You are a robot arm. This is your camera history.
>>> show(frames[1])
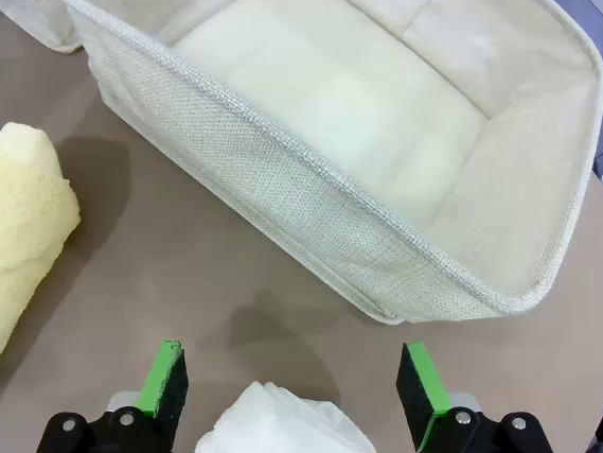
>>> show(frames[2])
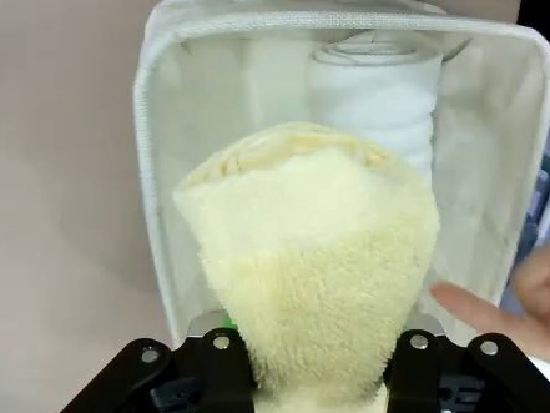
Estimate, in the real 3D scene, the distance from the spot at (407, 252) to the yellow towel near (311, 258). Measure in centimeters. Estimated: 2.4 centimetres.
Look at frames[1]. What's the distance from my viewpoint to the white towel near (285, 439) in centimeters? The camera is 16.7 centimetres from the white towel near (285, 439).
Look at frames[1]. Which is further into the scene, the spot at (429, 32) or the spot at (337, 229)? It's the spot at (429, 32).
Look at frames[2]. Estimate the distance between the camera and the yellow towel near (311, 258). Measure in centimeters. Approximately 10.6 centimetres.
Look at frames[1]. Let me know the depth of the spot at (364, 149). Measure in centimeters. Depth: 26.9 centimetres.
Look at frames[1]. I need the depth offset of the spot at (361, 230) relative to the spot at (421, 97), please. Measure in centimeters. My estimate is -13.6 centimetres.
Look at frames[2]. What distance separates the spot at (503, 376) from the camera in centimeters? It's roughly 9.2 centimetres from the lens.
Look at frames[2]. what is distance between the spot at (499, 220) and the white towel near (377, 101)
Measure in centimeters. Estimated: 12.3 centimetres.
